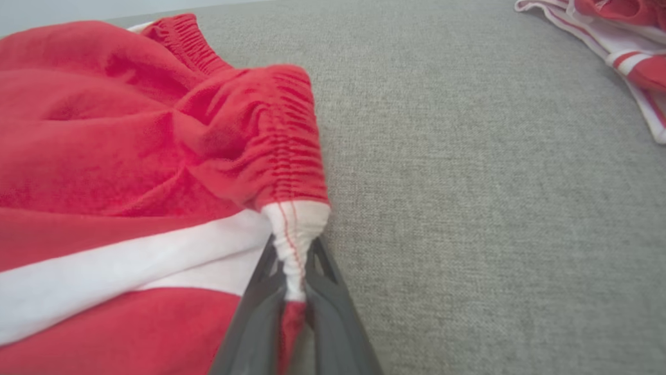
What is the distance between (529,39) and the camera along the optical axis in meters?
0.202

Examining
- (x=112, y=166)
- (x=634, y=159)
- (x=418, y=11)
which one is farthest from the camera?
(x=418, y=11)

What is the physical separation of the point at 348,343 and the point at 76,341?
89 mm

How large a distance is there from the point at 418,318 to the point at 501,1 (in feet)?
0.842

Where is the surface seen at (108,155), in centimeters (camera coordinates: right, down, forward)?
(-8.0, -1.2, 10.8)

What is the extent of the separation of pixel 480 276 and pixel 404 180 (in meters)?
0.046

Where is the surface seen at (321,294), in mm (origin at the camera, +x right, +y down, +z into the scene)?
(-3, 25, 71)

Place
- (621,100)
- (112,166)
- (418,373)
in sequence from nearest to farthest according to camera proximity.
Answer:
1. (418,373)
2. (112,166)
3. (621,100)

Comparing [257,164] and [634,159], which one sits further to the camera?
[634,159]

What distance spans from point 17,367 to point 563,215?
19.3 cm

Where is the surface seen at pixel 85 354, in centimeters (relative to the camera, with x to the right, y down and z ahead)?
(-7.7, 5.1, 8.5)

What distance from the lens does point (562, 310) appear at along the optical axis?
94mm

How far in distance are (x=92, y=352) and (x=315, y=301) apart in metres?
0.077

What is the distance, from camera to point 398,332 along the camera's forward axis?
0.091 meters

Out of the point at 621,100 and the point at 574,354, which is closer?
the point at 574,354

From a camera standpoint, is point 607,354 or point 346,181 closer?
point 607,354

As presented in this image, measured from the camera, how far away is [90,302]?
0.293ft

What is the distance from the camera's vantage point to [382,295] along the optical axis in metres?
0.099

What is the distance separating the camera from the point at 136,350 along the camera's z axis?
0.086 m

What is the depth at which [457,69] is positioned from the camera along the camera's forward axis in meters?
0.181

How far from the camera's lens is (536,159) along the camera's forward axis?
0.435ft

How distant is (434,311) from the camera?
95 millimetres

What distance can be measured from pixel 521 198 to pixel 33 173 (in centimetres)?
17.5
